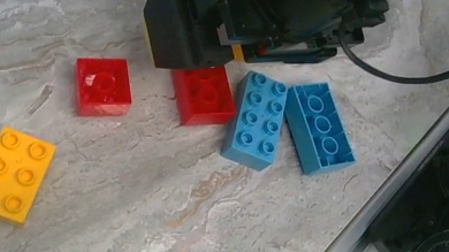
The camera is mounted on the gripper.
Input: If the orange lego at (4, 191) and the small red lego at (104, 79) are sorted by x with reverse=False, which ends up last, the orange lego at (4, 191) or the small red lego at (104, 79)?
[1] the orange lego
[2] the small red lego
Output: [2] the small red lego
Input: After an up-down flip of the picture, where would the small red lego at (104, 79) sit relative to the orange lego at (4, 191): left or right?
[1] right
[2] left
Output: [1] right
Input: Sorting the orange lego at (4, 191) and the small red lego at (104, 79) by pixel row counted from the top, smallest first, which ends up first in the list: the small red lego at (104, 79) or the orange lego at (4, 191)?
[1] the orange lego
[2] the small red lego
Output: [2] the small red lego
